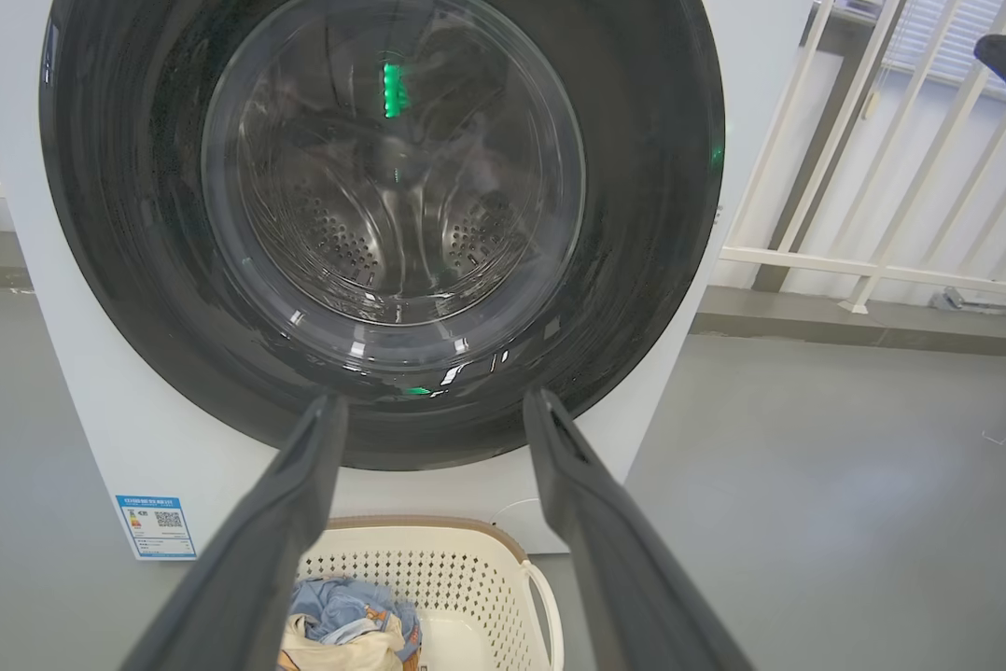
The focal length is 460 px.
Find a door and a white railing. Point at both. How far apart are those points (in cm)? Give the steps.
Door: at (132, 232), depth ~ 31.2 cm
White railing: at (832, 260), depth ~ 119.3 cm
Offset across the image ~ 124.9 cm
Depth offset = 119.3 - 31.2 = 88.1 cm
Straight-line distance = sqrt(offset across the image**2 + depth offset**2) = sqrt(124.9**2 + 88.1**2) = 152.8 cm
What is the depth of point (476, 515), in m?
0.52
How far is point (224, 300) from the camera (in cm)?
35.6
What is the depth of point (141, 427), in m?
0.41
